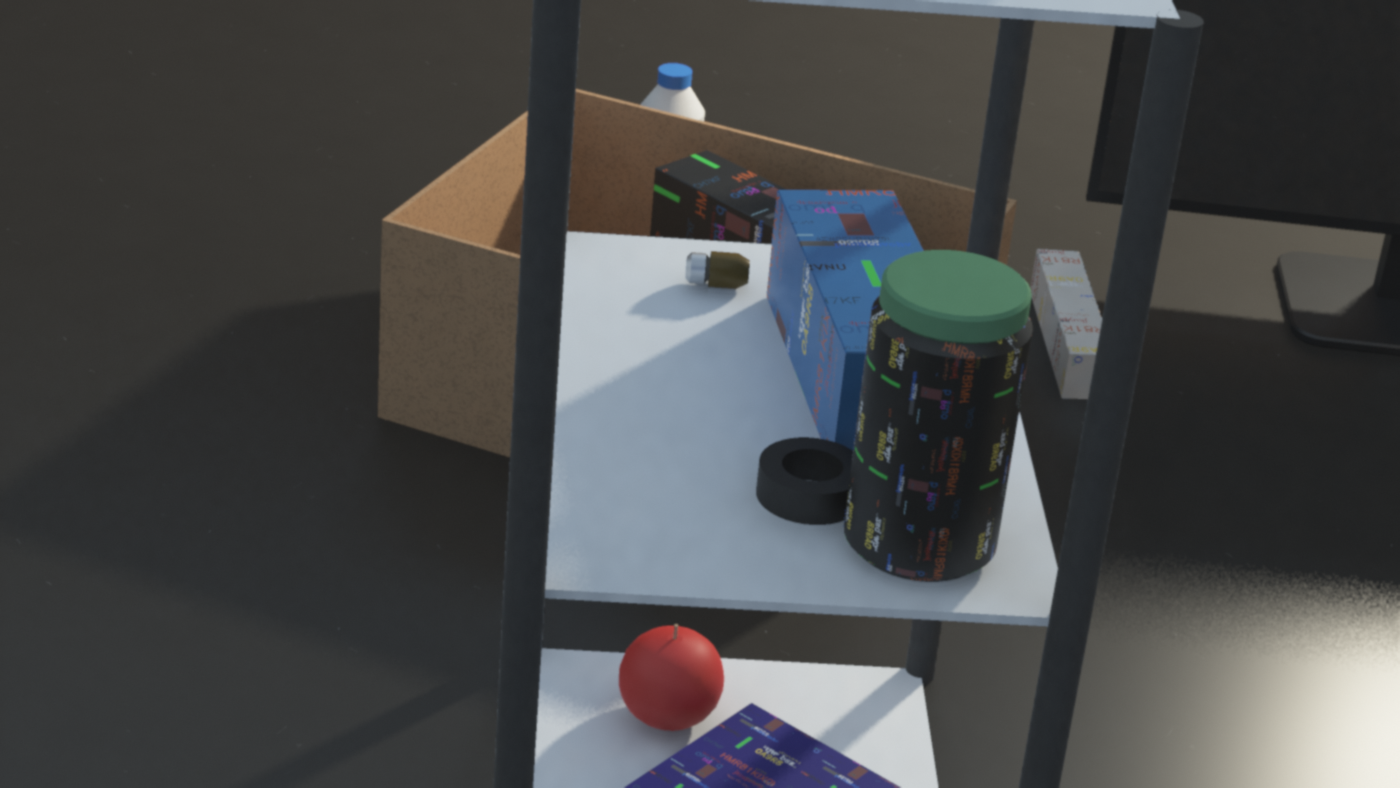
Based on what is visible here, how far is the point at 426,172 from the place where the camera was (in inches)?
94.21

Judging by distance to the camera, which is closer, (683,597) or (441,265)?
(683,597)

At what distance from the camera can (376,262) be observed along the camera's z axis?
223.0cm

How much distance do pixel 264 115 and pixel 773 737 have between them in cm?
106.5

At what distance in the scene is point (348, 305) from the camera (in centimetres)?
215.9

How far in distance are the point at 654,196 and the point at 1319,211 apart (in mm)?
608

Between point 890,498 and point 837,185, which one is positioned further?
point 837,185

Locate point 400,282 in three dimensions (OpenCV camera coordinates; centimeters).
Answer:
(-22.4, -8.3, 194.1)

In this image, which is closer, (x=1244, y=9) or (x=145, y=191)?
(x=1244, y=9)

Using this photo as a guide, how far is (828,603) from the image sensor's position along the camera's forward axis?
4.158ft

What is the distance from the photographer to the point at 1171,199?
2264 mm

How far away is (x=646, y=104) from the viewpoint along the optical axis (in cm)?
232.9

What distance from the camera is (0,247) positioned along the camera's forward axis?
7.215 feet

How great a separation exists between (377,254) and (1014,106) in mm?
838

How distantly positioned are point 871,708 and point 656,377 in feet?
1.240

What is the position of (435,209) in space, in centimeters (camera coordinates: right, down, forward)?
(-20.3, -14.2, 199.3)

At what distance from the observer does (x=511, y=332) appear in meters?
1.919
